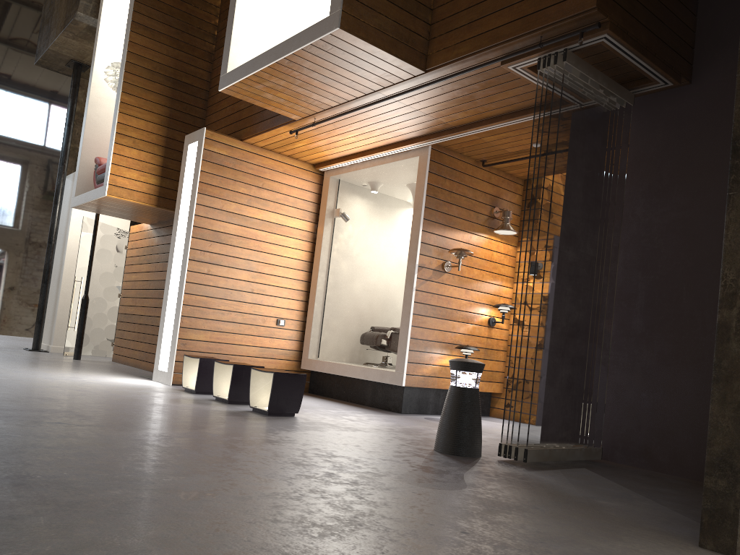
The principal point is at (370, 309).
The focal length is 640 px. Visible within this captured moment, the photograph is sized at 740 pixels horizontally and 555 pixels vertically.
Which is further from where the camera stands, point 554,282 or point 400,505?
point 554,282

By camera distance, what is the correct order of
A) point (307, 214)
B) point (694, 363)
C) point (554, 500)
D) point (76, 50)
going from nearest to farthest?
1. point (554, 500)
2. point (694, 363)
3. point (307, 214)
4. point (76, 50)

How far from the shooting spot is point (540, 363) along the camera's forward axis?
451cm

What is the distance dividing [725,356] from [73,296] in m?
10.0

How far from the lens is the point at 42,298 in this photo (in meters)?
11.0

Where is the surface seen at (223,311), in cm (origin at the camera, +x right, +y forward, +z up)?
(-179, 784, -3)

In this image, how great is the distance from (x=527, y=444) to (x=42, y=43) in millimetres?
11101

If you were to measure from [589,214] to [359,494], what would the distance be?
2.98 m

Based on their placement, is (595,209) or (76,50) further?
(76,50)

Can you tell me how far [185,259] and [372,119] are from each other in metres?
2.76

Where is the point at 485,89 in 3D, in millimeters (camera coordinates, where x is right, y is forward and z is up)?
(1014, 5629, 1937)

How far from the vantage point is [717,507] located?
271 centimetres

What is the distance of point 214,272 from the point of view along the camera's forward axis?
7.76m

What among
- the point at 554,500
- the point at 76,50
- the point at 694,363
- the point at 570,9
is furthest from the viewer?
the point at 76,50

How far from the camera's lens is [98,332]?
11.2 m

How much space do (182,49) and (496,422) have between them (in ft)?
21.0

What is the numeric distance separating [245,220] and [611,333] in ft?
15.5

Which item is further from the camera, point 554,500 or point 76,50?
point 76,50

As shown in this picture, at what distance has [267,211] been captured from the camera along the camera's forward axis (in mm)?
8199

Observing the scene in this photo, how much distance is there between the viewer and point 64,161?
1117 cm

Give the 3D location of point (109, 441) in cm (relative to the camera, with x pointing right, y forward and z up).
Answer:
(-147, 361, -74)

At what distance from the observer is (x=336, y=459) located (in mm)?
3865

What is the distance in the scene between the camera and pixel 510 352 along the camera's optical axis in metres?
4.66
